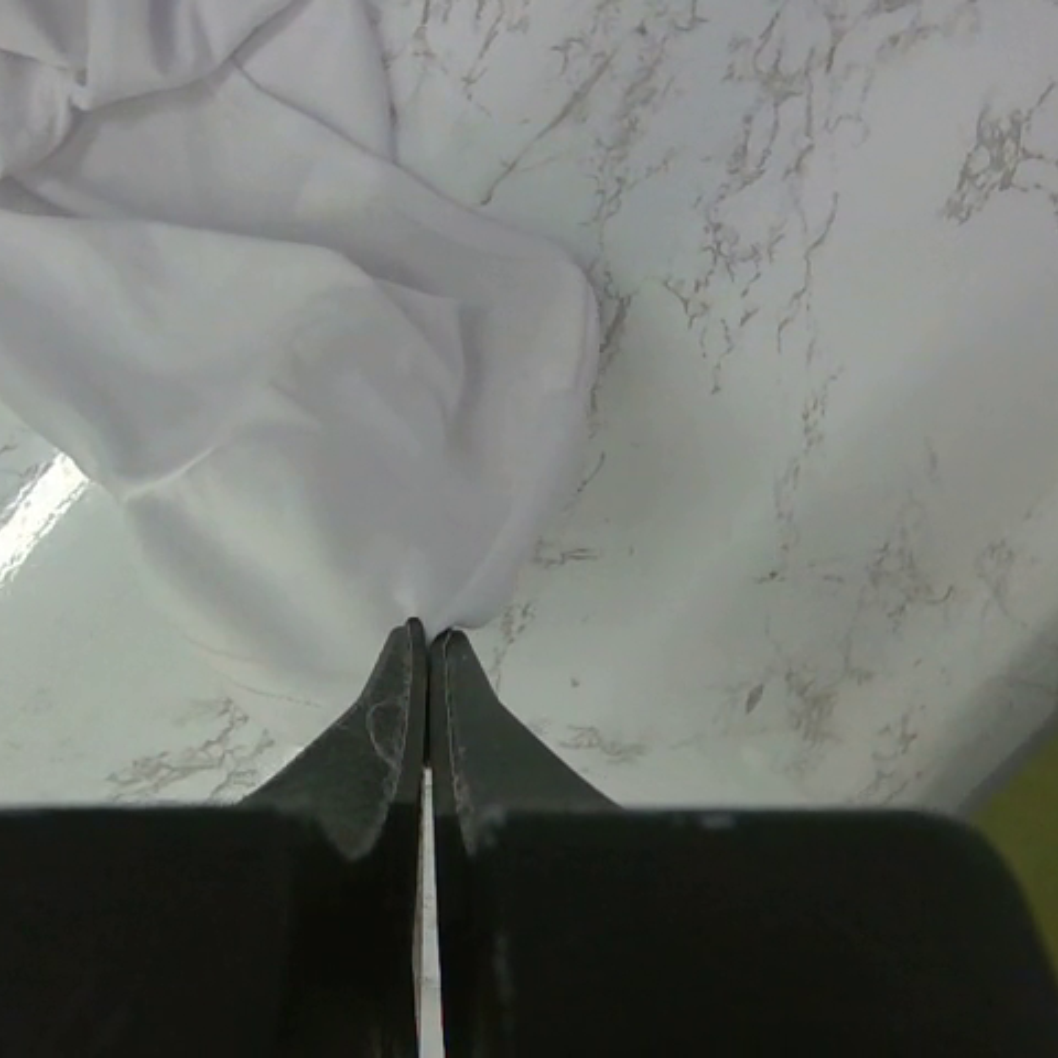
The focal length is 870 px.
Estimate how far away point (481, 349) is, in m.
0.360
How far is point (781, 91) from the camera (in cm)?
35.9
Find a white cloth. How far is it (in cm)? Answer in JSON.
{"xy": [320, 375], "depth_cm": 34.9}
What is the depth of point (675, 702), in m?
0.387
